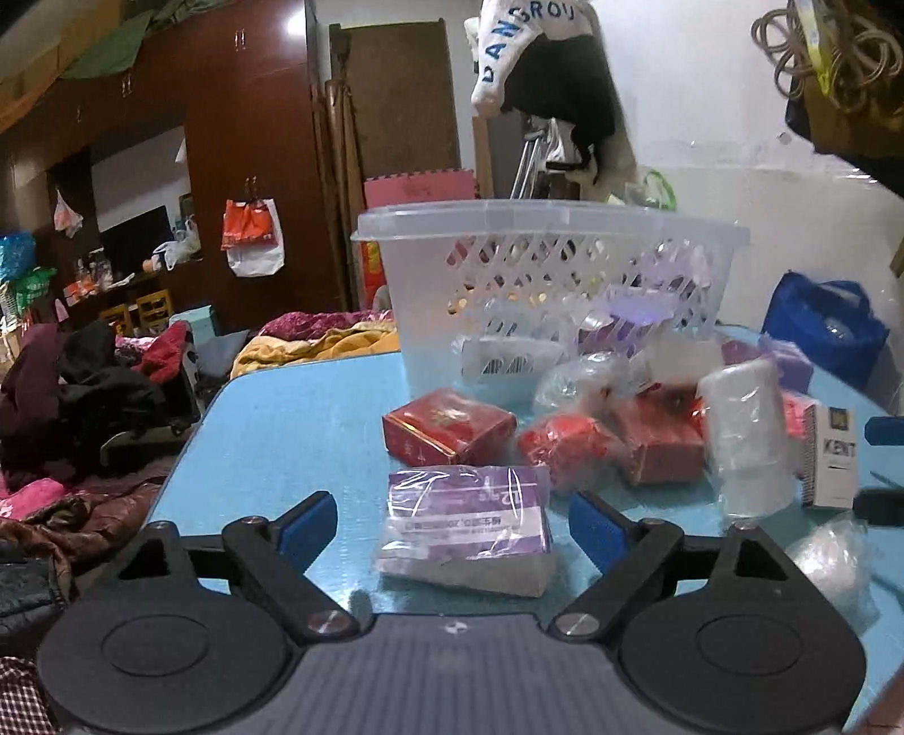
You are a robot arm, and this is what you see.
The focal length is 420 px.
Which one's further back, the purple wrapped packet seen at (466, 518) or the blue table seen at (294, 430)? The blue table, by depth.
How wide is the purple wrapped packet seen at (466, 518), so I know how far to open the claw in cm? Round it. 6 cm
